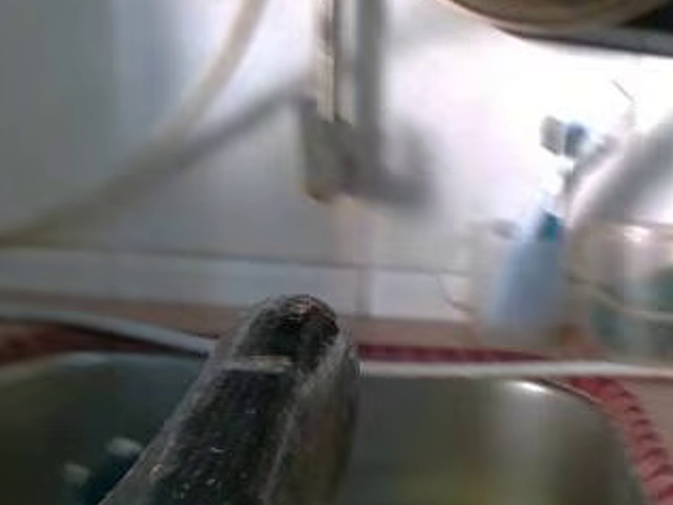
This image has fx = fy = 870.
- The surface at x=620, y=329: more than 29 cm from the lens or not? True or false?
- true
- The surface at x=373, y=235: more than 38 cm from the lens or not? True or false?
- true
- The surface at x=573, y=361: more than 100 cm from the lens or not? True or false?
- false
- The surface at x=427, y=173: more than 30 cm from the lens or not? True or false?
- true
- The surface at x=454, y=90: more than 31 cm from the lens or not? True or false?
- true
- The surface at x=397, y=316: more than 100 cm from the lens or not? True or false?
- false
